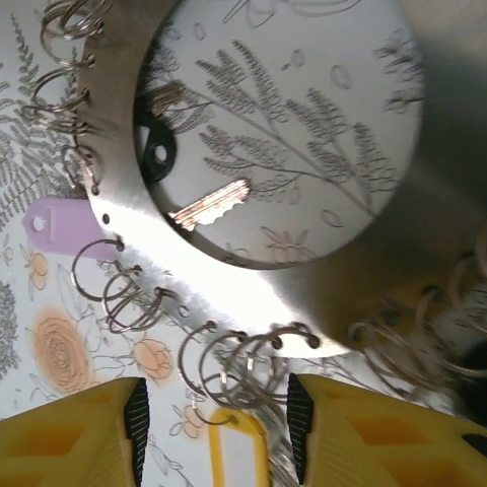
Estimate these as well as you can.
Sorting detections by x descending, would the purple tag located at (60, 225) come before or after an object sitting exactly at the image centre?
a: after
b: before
a
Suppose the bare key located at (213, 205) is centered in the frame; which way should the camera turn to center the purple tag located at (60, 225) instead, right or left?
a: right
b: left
b
